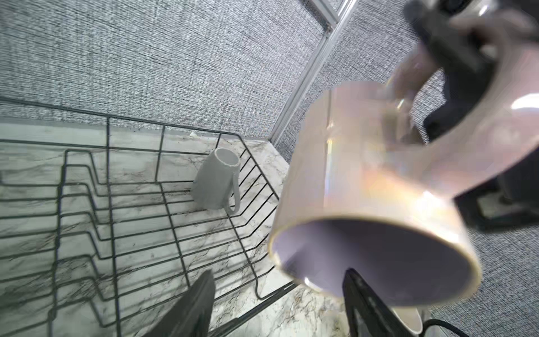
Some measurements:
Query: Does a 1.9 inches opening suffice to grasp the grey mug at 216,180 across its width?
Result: No
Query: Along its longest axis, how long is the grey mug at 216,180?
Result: 4.7 inches
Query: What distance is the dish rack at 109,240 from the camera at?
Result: 11.0 inches
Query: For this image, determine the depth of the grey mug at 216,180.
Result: 13.8 inches
